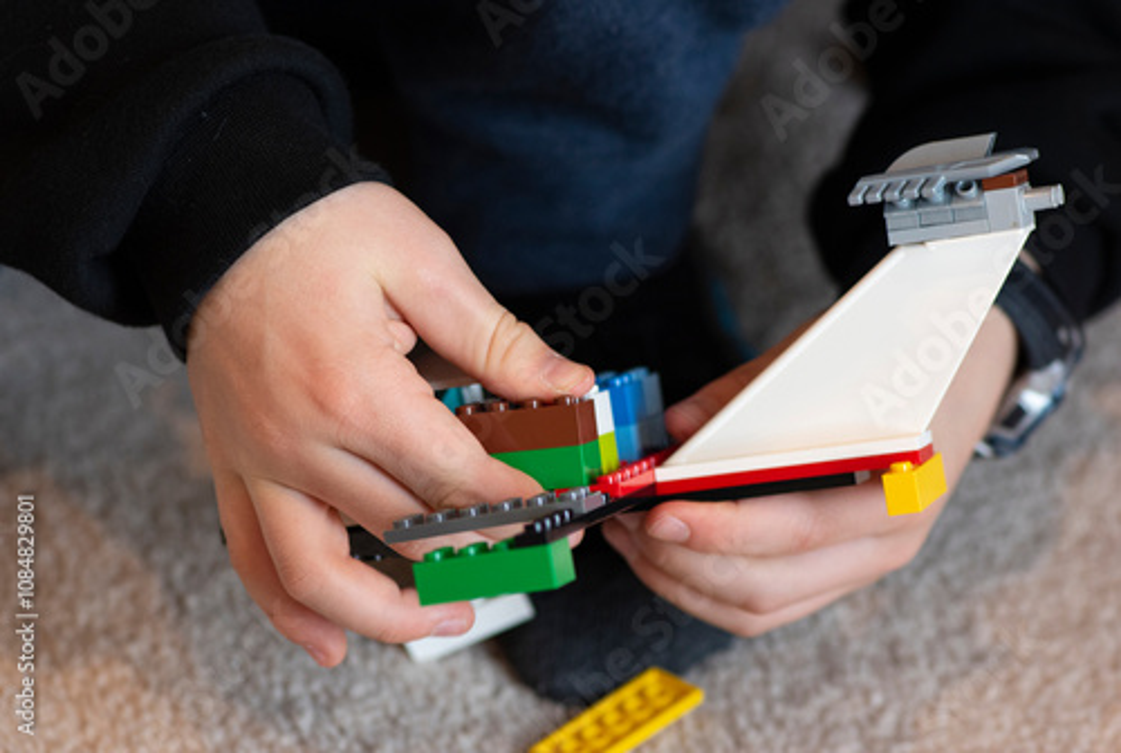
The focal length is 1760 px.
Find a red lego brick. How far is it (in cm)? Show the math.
Location: (792, 471)
Opposite edges: (655, 489), (933, 453)
Size in pixels = √((933 - 655)² + (489 - 453)²) = 280 px
Physical size ≈ 6.1 cm
Distance from the camera = focal length × physical size / size in pixels = 1760 × 6.1 / 280 = 38.3 cm
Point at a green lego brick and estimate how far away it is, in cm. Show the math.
Location: (492, 570)
Opposite edges: (415, 579), (572, 563)
Size in pixels = √((572 - 415)² + (579 - 563)²) = 158 px
Physical size ≈ 3.1 cm
Distance from the camera = focal length × physical size / size in pixels = 1760 × 3.1 / 158 = 34.5 cm
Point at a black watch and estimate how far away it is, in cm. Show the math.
Location: (1036, 359)
Opposite edges: (1012, 453), (1045, 281)
Size in pixels = √((1045 - 1012)² + (453 - 281)²) = 175 px
Physical size ≈ 4.8 cm
Distance from the camera = focal length × physical size / size in pixels = 1760 × 4.8 / 175 = 48.3 cm
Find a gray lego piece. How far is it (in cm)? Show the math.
Location: (492, 514)
Opposite edges: (382, 536), (601, 496)
Size in pixels = √((601 - 382)² + (536 - 496)²) = 223 px
Physical size ≈ 4.5 cm
Distance from the camera = focal length × physical size / size in pixels = 1760 × 4.5 / 223 = 35.5 cm
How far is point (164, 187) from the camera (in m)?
0.416
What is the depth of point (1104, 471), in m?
0.527
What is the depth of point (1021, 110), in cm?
50.4
